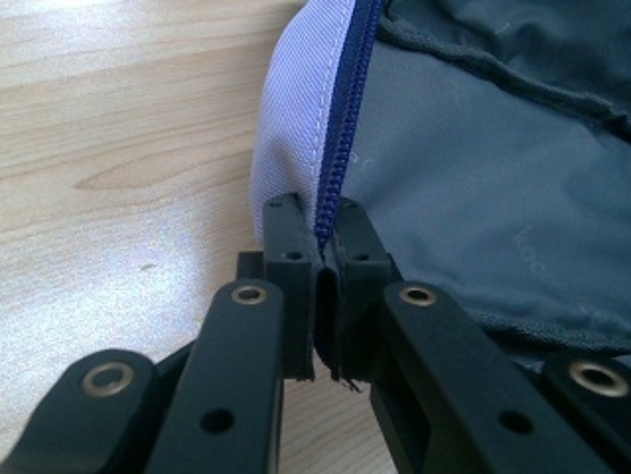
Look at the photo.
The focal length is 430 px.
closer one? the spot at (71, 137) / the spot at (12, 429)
The closer one is the spot at (12, 429).
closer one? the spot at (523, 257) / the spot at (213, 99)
The closer one is the spot at (213, 99).
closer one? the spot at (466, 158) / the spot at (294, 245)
The closer one is the spot at (294, 245).
